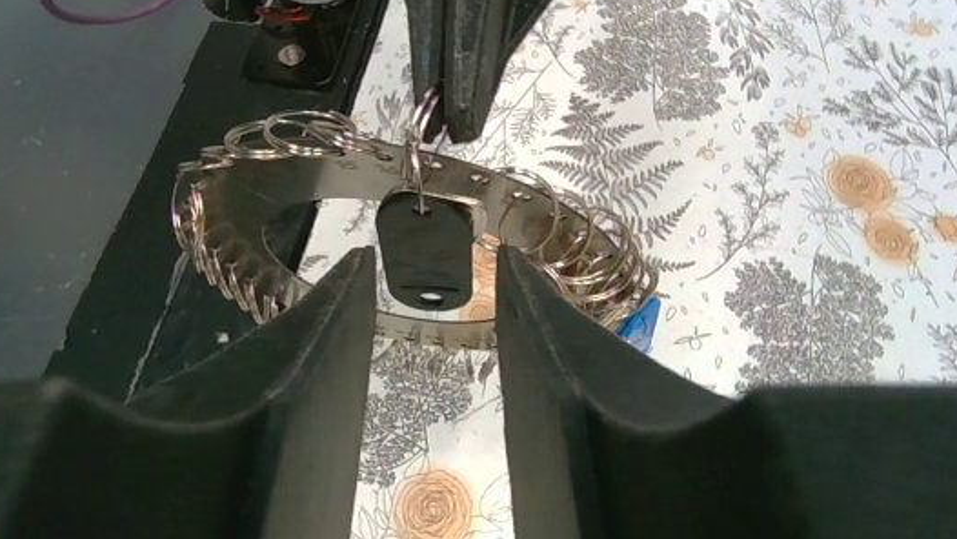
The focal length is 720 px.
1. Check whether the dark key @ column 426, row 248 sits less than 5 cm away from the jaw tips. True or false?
true
